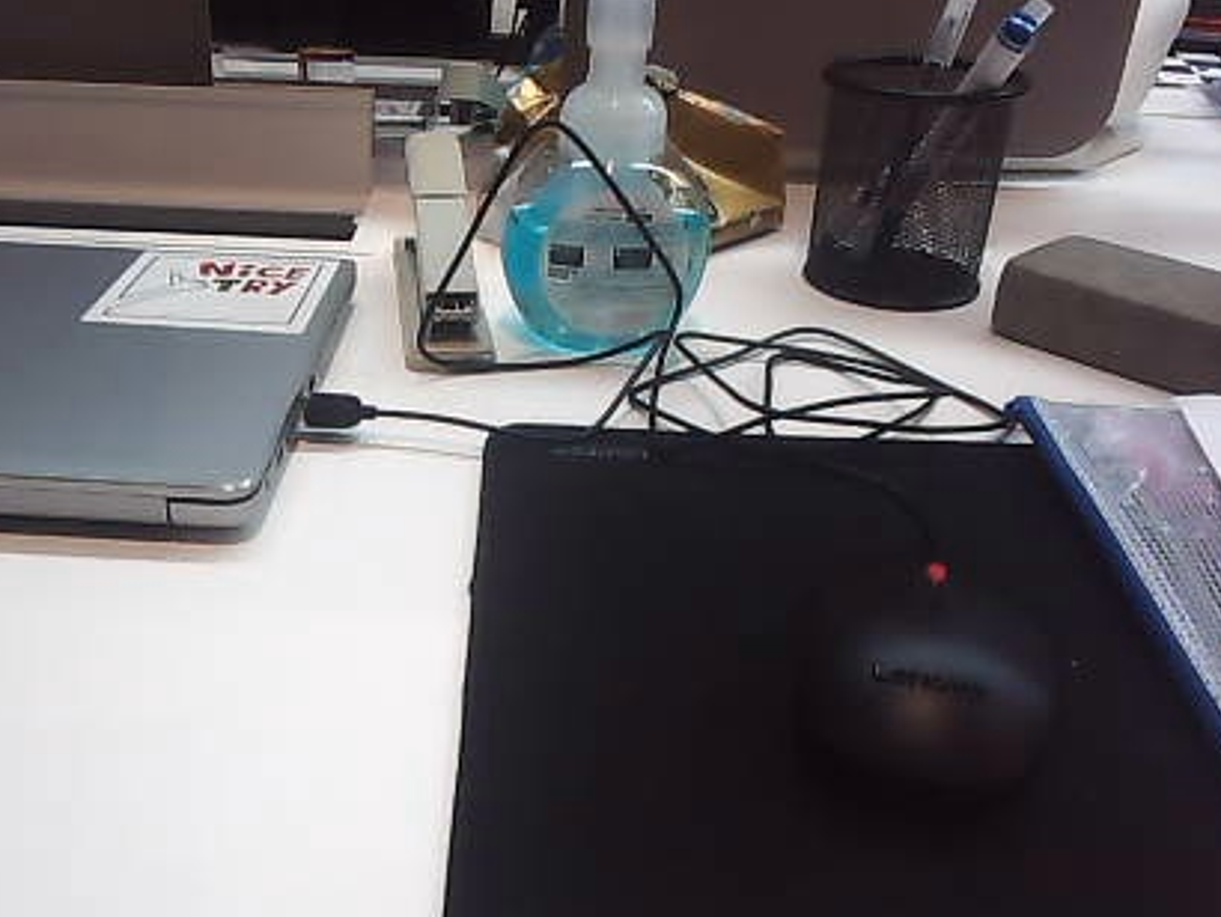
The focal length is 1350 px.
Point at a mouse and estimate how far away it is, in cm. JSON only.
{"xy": [924, 674], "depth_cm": 33.0}
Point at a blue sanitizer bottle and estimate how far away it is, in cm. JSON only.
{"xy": [588, 284], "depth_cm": 55.9}
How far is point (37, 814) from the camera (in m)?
0.327
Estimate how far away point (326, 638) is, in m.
0.392
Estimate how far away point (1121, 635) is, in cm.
39.3
